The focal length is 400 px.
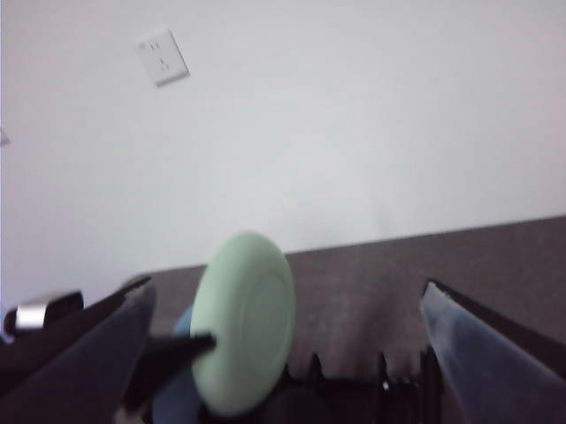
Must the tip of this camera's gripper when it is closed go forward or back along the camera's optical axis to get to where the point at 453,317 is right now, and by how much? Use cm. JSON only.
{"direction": "back", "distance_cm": 2.1}

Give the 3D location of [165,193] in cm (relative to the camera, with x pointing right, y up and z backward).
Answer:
(-30.8, 4.2, -98.9)

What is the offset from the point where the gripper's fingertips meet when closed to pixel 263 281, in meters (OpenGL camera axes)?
(-0.028, -0.049, -0.288)

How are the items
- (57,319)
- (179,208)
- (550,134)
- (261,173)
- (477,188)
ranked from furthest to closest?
(179,208)
(261,173)
(477,188)
(550,134)
(57,319)

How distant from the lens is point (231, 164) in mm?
905

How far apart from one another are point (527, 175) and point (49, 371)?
844 millimetres

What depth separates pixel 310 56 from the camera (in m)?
0.74

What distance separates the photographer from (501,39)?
65.1 cm

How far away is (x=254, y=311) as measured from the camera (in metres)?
0.40

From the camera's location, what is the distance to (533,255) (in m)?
0.70

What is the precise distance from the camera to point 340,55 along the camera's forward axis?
2.383 feet

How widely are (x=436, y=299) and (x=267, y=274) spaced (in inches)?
12.67

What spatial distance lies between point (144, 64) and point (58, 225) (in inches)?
22.67

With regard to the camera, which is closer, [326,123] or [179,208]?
[326,123]

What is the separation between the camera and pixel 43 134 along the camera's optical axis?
978mm

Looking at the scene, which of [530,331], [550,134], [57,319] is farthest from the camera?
[550,134]

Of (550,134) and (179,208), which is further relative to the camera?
(179,208)

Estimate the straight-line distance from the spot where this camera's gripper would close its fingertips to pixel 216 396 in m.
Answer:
0.26

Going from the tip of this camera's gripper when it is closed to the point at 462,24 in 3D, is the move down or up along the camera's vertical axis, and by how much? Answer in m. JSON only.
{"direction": "up", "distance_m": 0.331}

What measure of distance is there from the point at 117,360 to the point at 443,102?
2.419 ft

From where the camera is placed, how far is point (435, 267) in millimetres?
762

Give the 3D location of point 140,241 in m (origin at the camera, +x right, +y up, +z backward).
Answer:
(-0.408, -0.084, -1.088)

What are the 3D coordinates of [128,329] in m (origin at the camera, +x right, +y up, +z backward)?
(-0.044, -0.033, -0.110)

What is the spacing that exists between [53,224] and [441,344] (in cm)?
123.2

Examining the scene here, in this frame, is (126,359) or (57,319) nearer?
(126,359)

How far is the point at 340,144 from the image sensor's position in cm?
81.7

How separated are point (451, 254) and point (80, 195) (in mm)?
916
